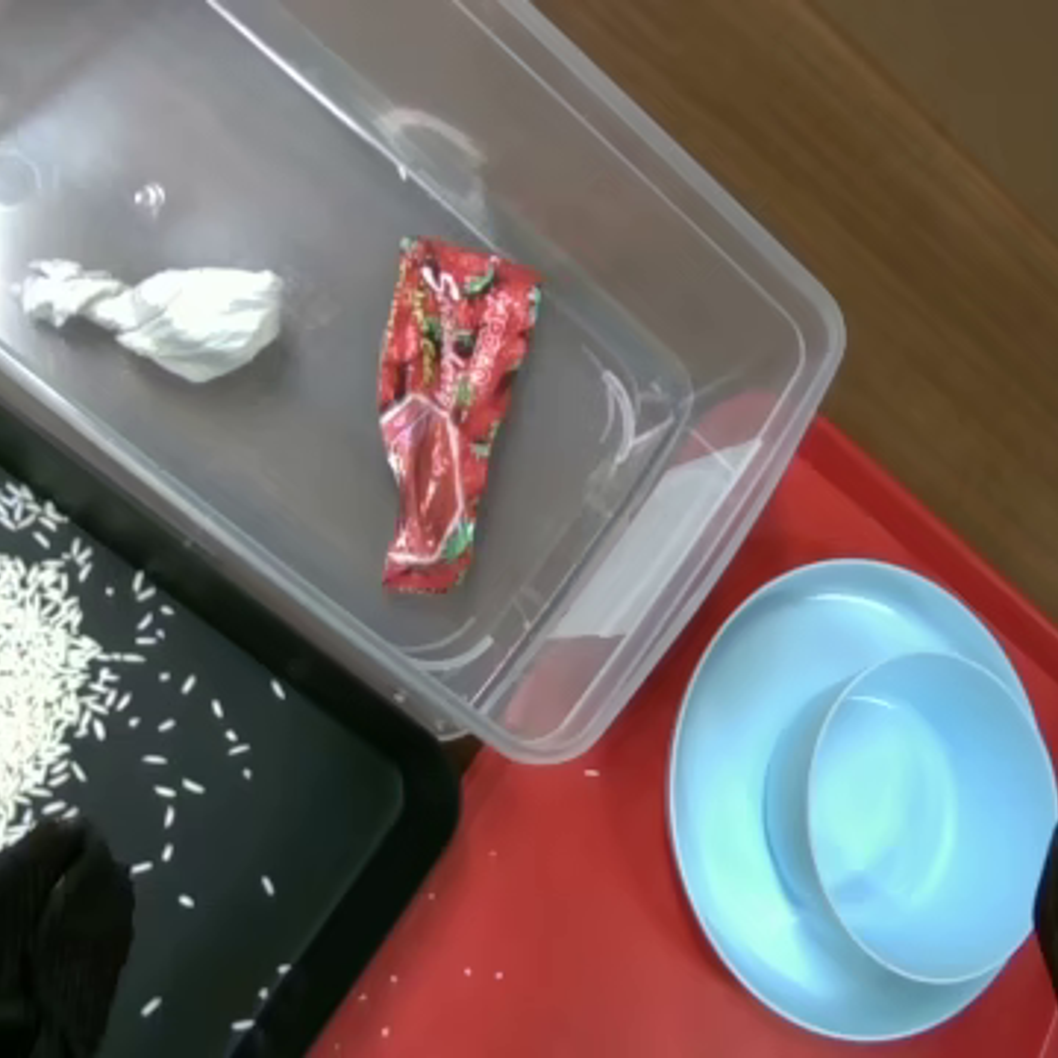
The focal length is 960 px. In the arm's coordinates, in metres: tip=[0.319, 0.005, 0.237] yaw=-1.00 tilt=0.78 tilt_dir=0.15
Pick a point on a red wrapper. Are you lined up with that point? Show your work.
Red wrapper: pixel (468, 295)
Where the gripper would land if lowered straight down: (302, 794)
Offset right in the image ≈ 0.046 m
Offset up in the image ≈ 0.184 m
Image right, in the arm's axes = (cos(yaw), sin(yaw)) = (cos(-1.00), sin(-1.00)) = (0.540, -0.841)
Image up, in the arm's axes = (-sin(yaw), cos(yaw)) = (0.841, 0.540)
Move = offset right · image right + offset up · image up = 0.046 · (0.540, -0.841) + 0.184 · (0.841, 0.540) = (0.180, 0.061) m
New position = tip + move = (0.319, 0.005) + (0.180, 0.061) = (0.499, 0.066) m
Distance to move = √(0.180² + 0.061²) = 0.190 m
Lined up (within 0.02 m)? 0.190 ≥ 0.02, so no
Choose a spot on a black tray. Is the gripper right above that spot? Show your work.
Black tray: pixel (336, 821)
Where the gripper would land if lowered straight down: (302, 794)
Offset right in the image ≈ 0.012 m
Offset up in the image ≈ -0.009 m
Image right, in the arm's axes = (cos(yaw), sin(yaw)) = (cos(-1.00), sin(-1.00)) = (0.540, -0.841)
Image up, in the arm's axes = (-sin(yaw), cos(yaw)) = (0.841, 0.540)
Move = offset right · image right + offset up · image up = 0.012 · (0.540, -0.841) + (-0.009) · (0.841, 0.540) = (-0.001, -0.015) m
New position = tip + move = (0.319, 0.005) + (-0.001, -0.015) = (0.318, -0.010) m
Distance to move = √((-0.001)² + (-0.015)²) = 0.015 m
Lined up (within 0.02 m)? 0.015 < 0.02, so yes
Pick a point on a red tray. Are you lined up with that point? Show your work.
Red tray: pixel (545, 956)
Where the gripper would land if lowered straight down: (302, 794)
Offset right in the image ≈ 0.088 m
Offset up in the image ≈ -0.055 m
Image right, in the arm's axes = (cos(yaw), sin(yaw)) = (cos(-1.00), sin(-1.00)) = (0.540, -0.841)
Image up, in the arm's axes = (-sin(yaw), cos(yaw)) = (0.841, 0.540)
Move = offset right · image right + offset up · image up = 0.088 · (0.540, -0.841) + (-0.055) · (0.841, 0.540) = (0.001, -0.104) m
New position = tip + move = (0.319, 0.005) + (0.001, -0.104) = (0.320, -0.099) m
Distance to move = √(0.001² + (-0.104)²) = 0.104 m
Lined up (within 0.02 m)? 0.104 ≥ 0.02, so no
